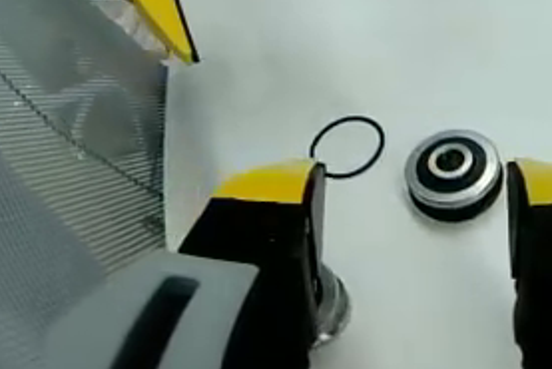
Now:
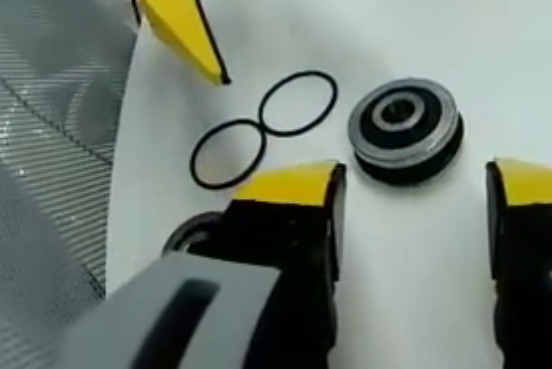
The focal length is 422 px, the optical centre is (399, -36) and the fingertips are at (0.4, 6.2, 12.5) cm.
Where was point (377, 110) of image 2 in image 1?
[431, 158]
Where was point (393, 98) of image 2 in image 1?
[445, 148]
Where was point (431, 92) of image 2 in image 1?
[477, 143]
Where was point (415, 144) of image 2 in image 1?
[464, 189]
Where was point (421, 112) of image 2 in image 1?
[470, 162]
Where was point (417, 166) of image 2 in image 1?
[465, 208]
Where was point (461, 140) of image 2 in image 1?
[501, 182]
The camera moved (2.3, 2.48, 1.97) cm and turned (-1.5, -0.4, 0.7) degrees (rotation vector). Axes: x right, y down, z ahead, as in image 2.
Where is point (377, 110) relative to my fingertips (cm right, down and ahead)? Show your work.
Match in image 1: (431, 158)
Lens distortion: significant, but it mostly cancels in the depth
Without the rotation = (431, 158) rotated by (1.5, 0.4, -0.7) degrees = (436, 144)
Disparity in x = 436 − 377 = 59 px
Pixels from centre = 436 − 399 = 37 px
Depth = (focal length × move right − pixels from centre × move ahead) / disparity = (422 × 2.3 − 37 × 1.97) / 59 = (970.6 − 72.89) / 59 = 897.71 / 59 = 15.2 cm
Right of the camera ≈ -0.8 cm
Down from the camera ≈ 5.5 cm
From the fingertips = (right, down, depth) − fingertips = (-0.8, 5.5, 15.2) − (0.4, 6.2, 12.5) = (-1.2, -0.7, 2.7) cm
If I closed now, would that point be between the fingertips? no
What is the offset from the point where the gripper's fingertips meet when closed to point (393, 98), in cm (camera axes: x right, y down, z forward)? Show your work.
Match in image 1: (445, 148)
Lens distortion: significant, but it mostly cancels in the depth
Without the rotation = (445, 148) rotated by (1.5, 0.4, -0.7) degrees = (450, 135)
Disparity in x = 450 − 393 = 57 px
Pixels from centre = 450 − 399 = 51 px
Depth = (focal length × move right − pixels from centre × move ahead) / disparity = (422 × 2.3 − 51 × 1.97) / 57 = (970.6 − 100.47) / 57 = 870.13 / 57 = 15.3 cm
Right of the camera = (x − centre x) × depth / focal length = (393 − 399) × 15.3 / 422 = -0.2 cm
Down from the camera = (y − centre y) × depth / focal length = (98 − (-36)) × 15.3 / 422 = 4.9 cm
From the fingertips = (right, down, depth) − fingertips = (-0.2, 4.9, 15.3) − (0.4, 6.2, 12.5) = (-0.6, -1.3, 2.8) cm
If I closed now, would that point be between the fingertips? no
